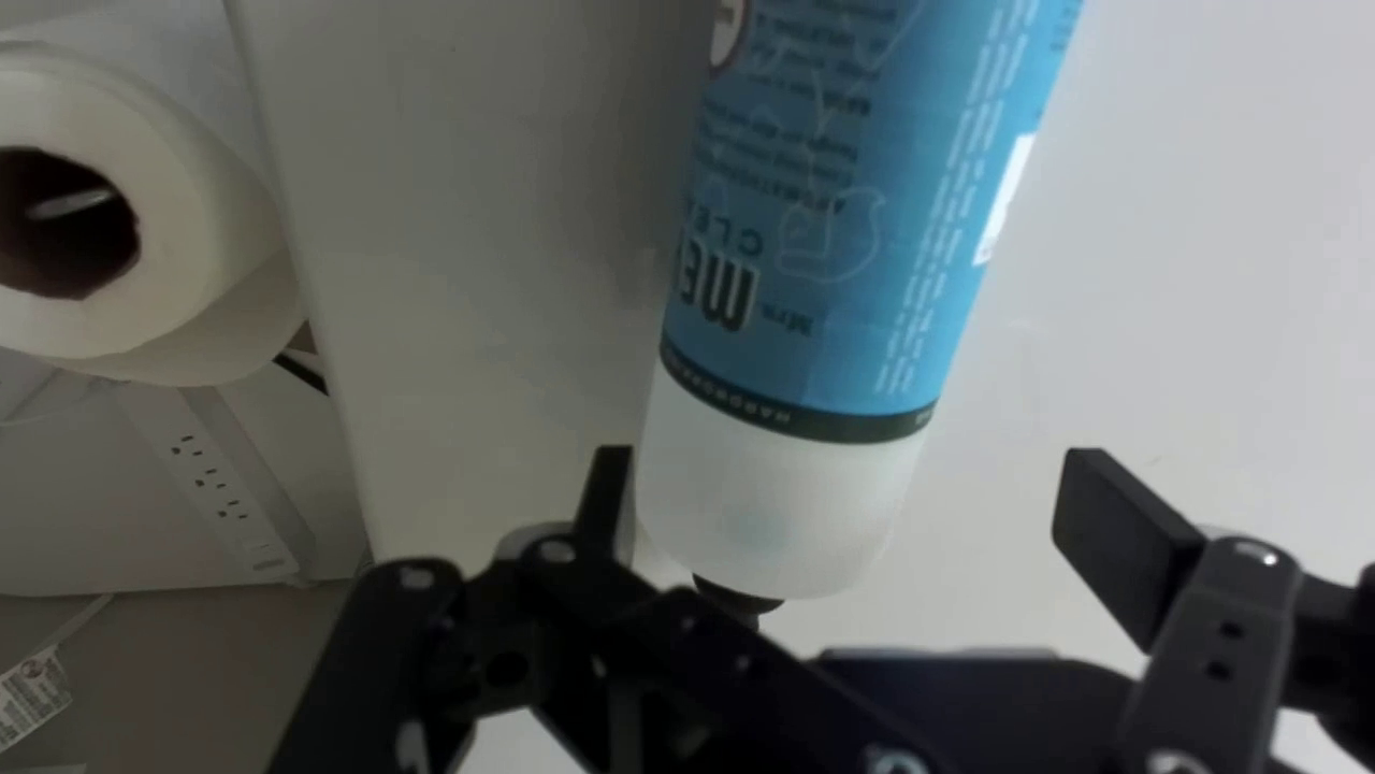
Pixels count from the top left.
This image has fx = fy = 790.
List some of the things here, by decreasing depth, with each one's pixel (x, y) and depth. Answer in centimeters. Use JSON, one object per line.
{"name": "white power strip", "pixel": [207, 454], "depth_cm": 54.7}
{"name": "white paper tag", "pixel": [35, 690], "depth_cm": 49.7}
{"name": "white paper towel roll", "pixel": [185, 278], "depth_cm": 21.3}

